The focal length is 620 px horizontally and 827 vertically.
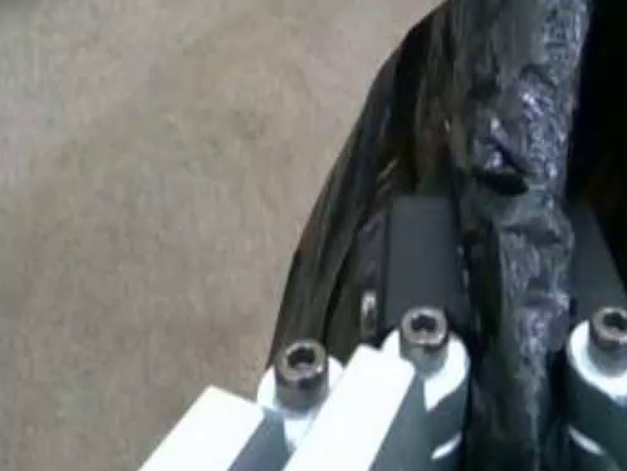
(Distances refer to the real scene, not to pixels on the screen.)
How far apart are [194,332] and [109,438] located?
0.283 feet

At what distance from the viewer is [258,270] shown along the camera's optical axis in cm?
55.5

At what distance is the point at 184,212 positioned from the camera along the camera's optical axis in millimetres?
552

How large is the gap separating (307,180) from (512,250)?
1.742 feet

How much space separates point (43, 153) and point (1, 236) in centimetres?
6.7

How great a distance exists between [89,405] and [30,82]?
0.742ft

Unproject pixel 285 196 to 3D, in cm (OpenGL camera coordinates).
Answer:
(-2.4, 2.9, -60.7)

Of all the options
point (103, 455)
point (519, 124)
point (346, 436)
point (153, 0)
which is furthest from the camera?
point (153, 0)

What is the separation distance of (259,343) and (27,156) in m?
0.211

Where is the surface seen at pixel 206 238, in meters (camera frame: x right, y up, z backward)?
(-0.088, -0.001, -0.549)

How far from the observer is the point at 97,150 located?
54.9 cm

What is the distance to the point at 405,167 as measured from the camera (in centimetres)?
13.8

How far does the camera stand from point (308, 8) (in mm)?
760

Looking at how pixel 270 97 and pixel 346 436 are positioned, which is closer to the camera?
pixel 346 436

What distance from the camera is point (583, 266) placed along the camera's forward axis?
0.101 metres

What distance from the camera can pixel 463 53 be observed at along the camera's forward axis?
0.120 m

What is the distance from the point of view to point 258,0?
28.61 inches

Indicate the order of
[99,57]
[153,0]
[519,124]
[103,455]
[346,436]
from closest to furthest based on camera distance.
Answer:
[346,436] → [519,124] → [103,455] → [99,57] → [153,0]

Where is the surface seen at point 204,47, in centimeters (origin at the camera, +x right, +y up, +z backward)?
(-11.0, 14.7, -65.6)

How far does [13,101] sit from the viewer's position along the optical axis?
1.769 ft

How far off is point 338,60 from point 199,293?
12.22 inches

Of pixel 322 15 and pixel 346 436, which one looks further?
pixel 322 15

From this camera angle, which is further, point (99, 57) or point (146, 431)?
point (99, 57)
